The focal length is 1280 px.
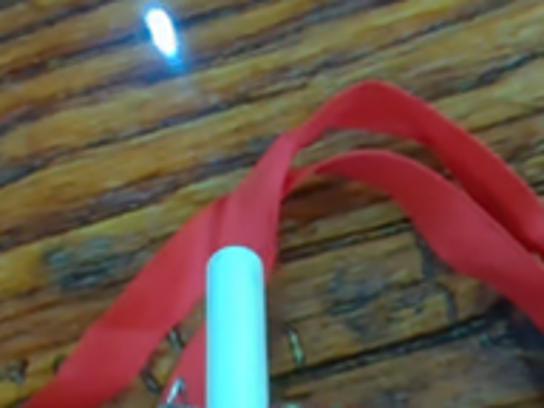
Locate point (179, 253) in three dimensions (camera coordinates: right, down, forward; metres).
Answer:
(-0.034, 0.018, 0.469)

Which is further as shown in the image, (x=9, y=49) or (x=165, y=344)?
(x=9, y=49)

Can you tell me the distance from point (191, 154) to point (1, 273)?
86 mm

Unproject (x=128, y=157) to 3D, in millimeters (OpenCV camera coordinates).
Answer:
(-56, -18, 498)

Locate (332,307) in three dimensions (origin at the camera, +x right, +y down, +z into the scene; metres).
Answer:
(0.022, 0.038, 0.465)

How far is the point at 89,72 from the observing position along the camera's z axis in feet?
1.69

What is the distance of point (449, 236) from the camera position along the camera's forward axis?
460 mm

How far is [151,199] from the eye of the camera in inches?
19.30

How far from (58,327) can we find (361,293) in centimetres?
11.4

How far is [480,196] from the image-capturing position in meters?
0.46

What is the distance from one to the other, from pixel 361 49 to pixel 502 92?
57 mm

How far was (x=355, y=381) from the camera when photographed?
454 mm

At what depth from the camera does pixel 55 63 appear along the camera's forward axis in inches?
20.39

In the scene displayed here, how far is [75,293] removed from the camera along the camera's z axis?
0.48 m

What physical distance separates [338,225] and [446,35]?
8.8 cm

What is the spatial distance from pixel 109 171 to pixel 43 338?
0.07 meters

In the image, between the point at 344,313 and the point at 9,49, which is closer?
the point at 344,313

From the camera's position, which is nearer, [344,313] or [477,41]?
[344,313]

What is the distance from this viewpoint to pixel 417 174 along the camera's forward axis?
45.9cm

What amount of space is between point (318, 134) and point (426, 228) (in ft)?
0.17

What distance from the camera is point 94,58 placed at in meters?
0.52
